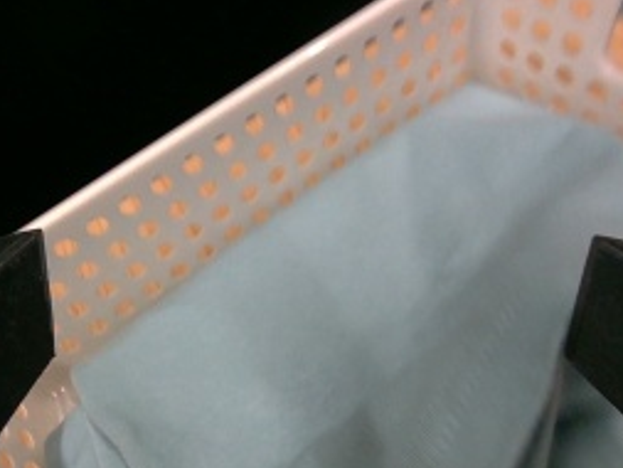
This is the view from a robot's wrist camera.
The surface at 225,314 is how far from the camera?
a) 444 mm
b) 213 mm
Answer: b
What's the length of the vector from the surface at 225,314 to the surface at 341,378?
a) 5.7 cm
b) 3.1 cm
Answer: a
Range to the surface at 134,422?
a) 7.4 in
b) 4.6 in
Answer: a
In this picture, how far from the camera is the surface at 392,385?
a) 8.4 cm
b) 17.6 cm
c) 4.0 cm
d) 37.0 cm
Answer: b
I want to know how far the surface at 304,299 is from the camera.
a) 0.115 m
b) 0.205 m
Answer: b
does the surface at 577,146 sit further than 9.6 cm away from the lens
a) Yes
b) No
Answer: a
